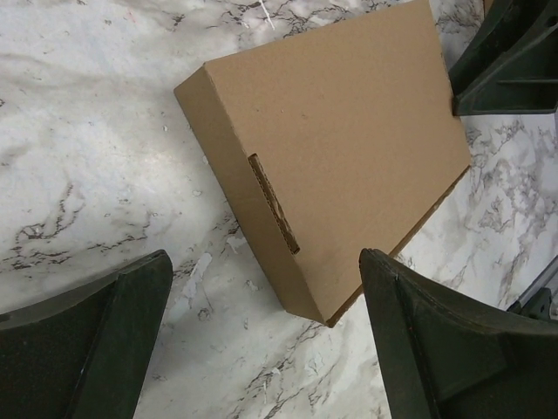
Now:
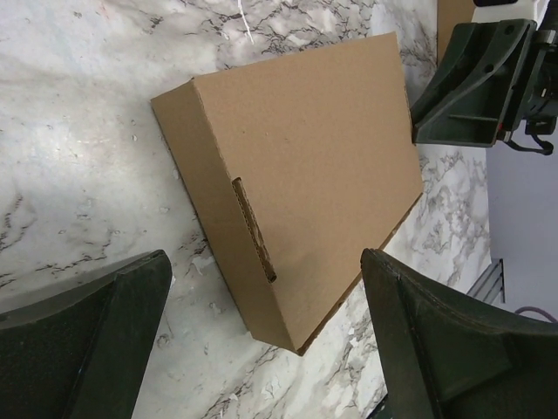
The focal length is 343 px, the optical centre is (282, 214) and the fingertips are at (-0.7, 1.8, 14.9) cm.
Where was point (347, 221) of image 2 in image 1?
[381, 196]
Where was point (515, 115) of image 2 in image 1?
out of view
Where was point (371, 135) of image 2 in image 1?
[404, 107]
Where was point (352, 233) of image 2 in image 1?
[384, 207]
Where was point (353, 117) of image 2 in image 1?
[381, 90]
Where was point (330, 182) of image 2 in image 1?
[358, 156]
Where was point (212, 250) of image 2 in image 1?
[242, 229]
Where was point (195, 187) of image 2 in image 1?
[219, 168]
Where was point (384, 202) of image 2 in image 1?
[423, 175]
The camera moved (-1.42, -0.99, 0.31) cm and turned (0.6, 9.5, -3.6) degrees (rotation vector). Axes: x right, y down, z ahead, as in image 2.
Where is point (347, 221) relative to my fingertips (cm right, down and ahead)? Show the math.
Same point in image 1: (381, 196)
Lens distortion: small
With the camera's turn undone = (381, 196) rotated by (-0.6, -9.5, 3.6) degrees = (322, 204)
Shift in x = 322 - 347 = -25 px
Pixels from centre = 322 - 282 = 40 px
Depth = (focal length × move right - pixels from centre × move ahead) / shift = (343 × (-1.42) - 40 × 0.31) / (-25) = (-487.06 - 12.4) / (-25) = -499.46 / (-25) = 20.0 cm
Right of the camera = (x - centre x) × depth / focal length = (347 - 282) × 20.0 / 343 = 3.8 cm
Down from the camera = (y - centre y) × depth / focal length = (221 - 214) × 20.0 / 343 = 0.4 cm
Offset = (right, down, depth) - fingertips = (3.8, 0.4, 20.0) - (-0.7, 1.8, 14.9) = (4.5, -1.4, 5.1) cm
Would closing now pinch that exact spot? no
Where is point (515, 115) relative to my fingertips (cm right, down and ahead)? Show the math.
Same point in image 1: out of view, so can't triangulate
Depth ≈ 28.2 cm
Right of the camera ≈ 19.5 cm
Down from the camera ≈ -8.2 cm
Offset = (right, down, depth) - fingertips = (19.5, -8.2, 28.2) - (-0.7, 1.8, 14.9) = (20.2, -10.0, 13.3) cm
Would closing now pinch that exact spot? no
